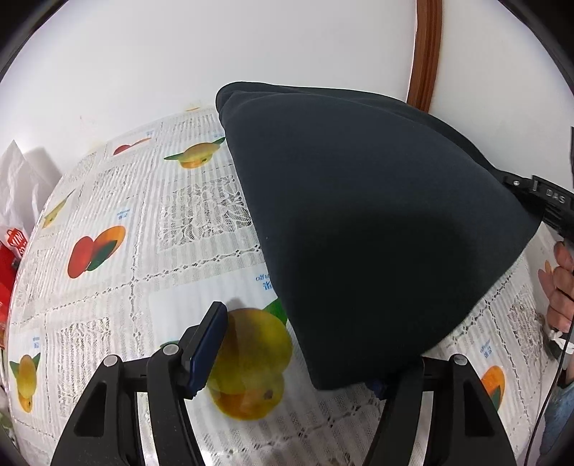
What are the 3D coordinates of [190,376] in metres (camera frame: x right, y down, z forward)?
(-0.033, 0.046, 0.064)

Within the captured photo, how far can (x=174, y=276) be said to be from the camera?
5.38 inches

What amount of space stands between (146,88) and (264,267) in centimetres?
45.3

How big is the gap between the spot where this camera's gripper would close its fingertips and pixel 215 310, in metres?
0.04

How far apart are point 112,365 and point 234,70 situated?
0.50 meters

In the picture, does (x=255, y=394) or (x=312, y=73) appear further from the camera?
(x=312, y=73)

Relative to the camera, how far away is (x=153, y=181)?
207 millimetres

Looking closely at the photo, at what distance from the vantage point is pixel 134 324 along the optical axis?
11.4 cm

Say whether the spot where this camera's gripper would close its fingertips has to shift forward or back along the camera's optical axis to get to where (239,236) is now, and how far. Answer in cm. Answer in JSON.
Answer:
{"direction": "forward", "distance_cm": 2.8}

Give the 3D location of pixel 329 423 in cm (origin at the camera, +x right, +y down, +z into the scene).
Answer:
(2.4, 9.0, 8.3)

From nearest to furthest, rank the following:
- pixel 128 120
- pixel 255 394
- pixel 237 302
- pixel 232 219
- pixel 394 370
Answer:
pixel 394 370 → pixel 255 394 → pixel 237 302 → pixel 232 219 → pixel 128 120

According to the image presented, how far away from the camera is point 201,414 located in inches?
3.33

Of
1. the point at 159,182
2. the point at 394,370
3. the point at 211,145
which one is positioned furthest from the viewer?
the point at 211,145

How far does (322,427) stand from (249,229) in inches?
5.48

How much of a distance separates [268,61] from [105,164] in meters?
0.38

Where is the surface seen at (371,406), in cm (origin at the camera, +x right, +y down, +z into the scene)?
(4.7, 8.5, 8.7)

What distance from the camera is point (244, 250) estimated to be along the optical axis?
0.493 feet

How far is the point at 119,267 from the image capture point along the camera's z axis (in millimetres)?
140

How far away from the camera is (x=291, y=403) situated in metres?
0.09

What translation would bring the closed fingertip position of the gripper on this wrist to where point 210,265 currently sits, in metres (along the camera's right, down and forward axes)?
(-0.049, -0.023, 0.012)

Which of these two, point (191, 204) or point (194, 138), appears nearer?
point (191, 204)

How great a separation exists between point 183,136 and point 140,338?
28.7cm

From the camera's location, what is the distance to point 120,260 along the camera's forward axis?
0.14 metres

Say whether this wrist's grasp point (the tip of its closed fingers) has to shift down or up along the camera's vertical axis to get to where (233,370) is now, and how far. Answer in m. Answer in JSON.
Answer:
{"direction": "down", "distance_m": 0.031}

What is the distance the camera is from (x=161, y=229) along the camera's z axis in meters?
0.16

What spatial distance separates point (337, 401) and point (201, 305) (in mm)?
96

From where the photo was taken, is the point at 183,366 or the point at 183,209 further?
the point at 183,209
